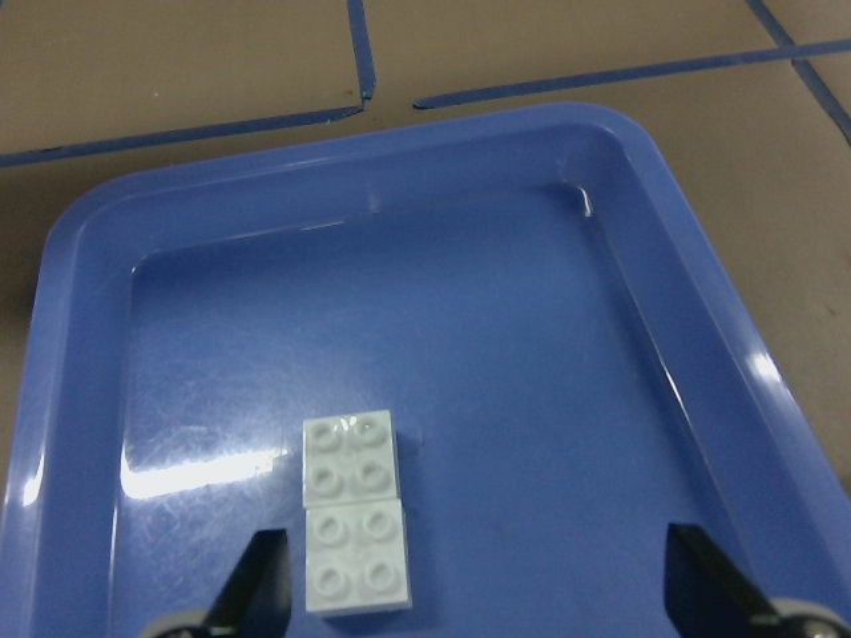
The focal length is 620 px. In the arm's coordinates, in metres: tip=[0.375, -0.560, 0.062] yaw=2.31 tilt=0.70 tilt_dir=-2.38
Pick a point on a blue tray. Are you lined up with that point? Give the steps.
Blue tray: at (507, 279)
Where the gripper would land if lowered straight down: (469, 588)
Offset right in the picture ~ 0.023 m
Offset up in the picture ~ 0.126 m
Picture right, in the arm's axes = (cos(yaw), sin(yaw)) = (cos(2.31), sin(2.31)) = (-0.674, 0.739)
Picture up, in the arm's axes = (-sin(yaw), cos(yaw)) = (-0.739, -0.674)
Move = offset right * picture right + offset up * picture up = 0.023 * (-0.674, 0.739) + 0.126 * (-0.739, -0.674) = (-0.109, -0.068) m
New position = tip + move = (0.375, -0.560) + (-0.109, -0.068) = (0.266, -0.628) m
Distance to move = sqrt((-0.109)**2 + (-0.068)**2) = 0.128 m
Lined up (within 0.02 m)? 0.128 >= 0.02, so no
